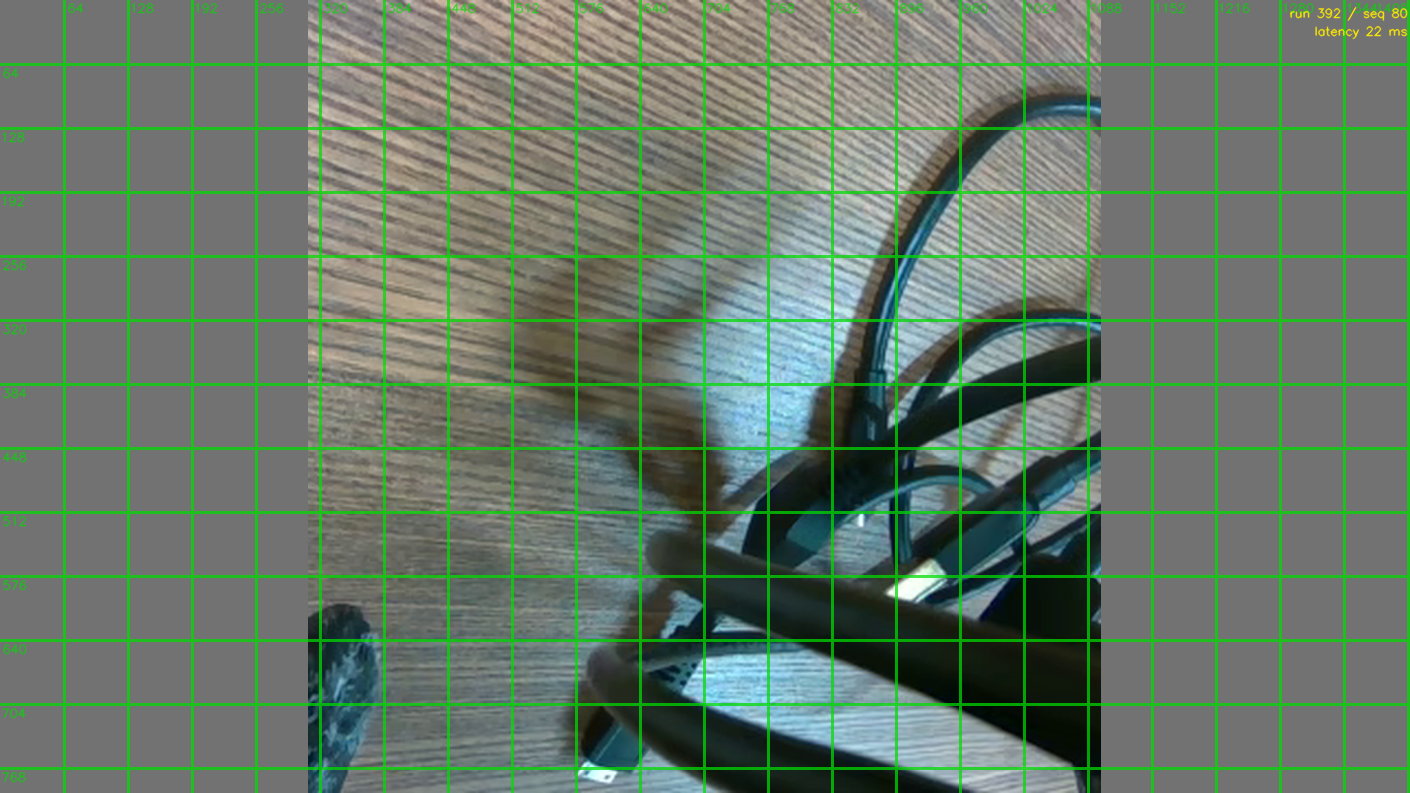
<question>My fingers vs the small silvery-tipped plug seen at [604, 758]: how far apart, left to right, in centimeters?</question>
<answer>2.9 centimeters to the left</answer>
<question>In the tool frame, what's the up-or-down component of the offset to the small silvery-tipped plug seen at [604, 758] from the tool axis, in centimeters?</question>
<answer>8.5 centimeters down</answer>
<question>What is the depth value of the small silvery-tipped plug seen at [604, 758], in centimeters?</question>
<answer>17.5 centimeters</answer>
